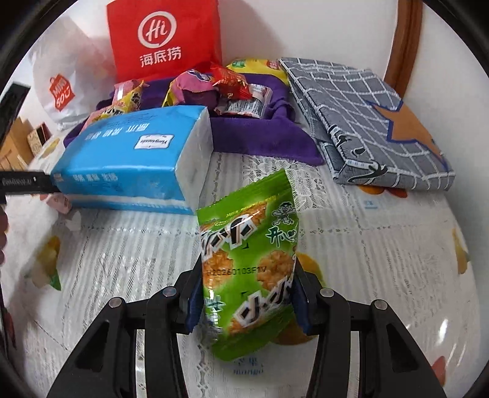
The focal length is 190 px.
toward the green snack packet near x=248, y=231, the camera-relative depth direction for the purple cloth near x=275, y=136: closer
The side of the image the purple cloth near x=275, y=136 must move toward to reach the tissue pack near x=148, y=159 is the left.
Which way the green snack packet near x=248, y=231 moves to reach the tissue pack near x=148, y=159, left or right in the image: left.
